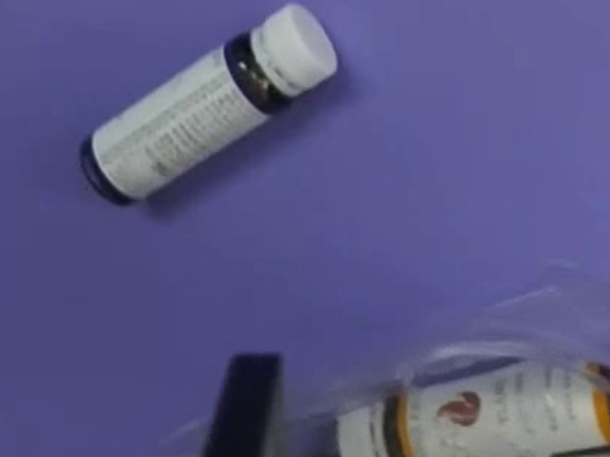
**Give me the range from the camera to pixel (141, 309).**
13.6 inches

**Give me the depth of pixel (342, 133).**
12.2 inches

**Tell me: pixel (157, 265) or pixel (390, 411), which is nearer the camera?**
pixel (390, 411)

